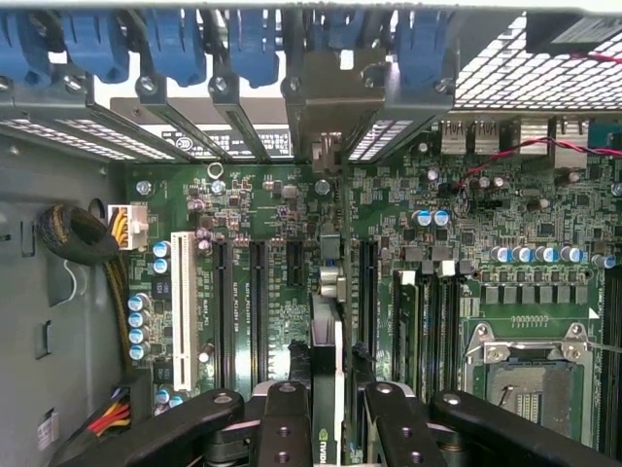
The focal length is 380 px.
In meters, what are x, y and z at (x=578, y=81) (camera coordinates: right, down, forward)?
(0.101, -0.059, 0.142)

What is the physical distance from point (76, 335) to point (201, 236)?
0.249 feet

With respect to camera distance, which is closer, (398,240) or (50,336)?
(50,336)

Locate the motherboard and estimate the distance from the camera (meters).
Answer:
(486,281), 0.219 meters

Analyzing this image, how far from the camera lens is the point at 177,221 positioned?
0.215 meters

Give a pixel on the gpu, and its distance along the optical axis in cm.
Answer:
(327, 388), 13.4 cm

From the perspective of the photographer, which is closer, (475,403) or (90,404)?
(475,403)

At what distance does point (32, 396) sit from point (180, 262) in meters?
0.085

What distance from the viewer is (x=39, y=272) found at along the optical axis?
156 millimetres

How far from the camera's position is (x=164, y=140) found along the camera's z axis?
16.2 centimetres

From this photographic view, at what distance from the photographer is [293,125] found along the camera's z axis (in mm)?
138

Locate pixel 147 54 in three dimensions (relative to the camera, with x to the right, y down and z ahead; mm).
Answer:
(-44, -49, 101)

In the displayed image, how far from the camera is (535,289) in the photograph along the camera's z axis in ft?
0.719

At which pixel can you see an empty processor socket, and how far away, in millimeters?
[531, 375], 220 millimeters

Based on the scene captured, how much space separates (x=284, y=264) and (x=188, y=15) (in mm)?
144

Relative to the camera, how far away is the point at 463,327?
0.219 m

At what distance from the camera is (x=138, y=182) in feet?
0.700

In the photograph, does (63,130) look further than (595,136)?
No

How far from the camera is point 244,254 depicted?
216 millimetres

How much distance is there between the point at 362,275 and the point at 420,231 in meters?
0.041
